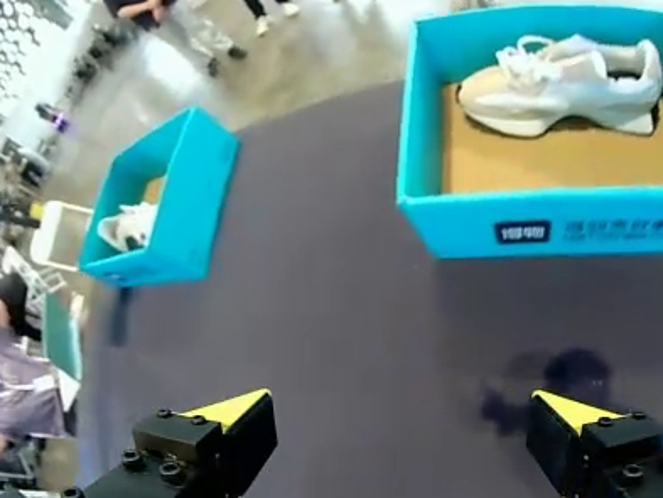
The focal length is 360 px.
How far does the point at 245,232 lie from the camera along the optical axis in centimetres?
60.6

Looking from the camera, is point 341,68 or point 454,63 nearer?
point 454,63

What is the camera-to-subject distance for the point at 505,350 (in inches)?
13.47

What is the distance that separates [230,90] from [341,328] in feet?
8.493

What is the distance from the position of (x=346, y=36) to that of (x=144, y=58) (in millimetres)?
4372

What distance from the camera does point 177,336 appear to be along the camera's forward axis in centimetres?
61.2

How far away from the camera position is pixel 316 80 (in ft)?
6.574

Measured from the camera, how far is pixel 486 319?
0.364 m

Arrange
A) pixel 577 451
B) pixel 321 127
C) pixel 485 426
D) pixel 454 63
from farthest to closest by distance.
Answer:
1. pixel 321 127
2. pixel 454 63
3. pixel 485 426
4. pixel 577 451

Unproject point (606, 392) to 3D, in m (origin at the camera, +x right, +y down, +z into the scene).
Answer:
(0.282, 0.152, 0.267)

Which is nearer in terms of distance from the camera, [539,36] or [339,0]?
[539,36]

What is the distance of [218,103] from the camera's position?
2512 millimetres

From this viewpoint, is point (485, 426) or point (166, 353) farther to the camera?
point (166, 353)

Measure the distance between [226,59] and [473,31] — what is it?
10.011 ft

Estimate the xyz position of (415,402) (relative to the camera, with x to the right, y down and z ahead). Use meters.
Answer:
(0.092, 0.176, 0.371)

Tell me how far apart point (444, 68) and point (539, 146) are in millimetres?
192

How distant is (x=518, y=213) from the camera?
0.280 m

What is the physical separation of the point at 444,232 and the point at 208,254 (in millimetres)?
445

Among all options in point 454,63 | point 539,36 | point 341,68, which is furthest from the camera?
point 341,68

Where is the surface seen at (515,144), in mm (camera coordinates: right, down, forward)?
(238, -144, 412)

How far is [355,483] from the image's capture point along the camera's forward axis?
368 millimetres

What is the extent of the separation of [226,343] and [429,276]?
33.7cm

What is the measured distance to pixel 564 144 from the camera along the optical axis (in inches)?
14.90
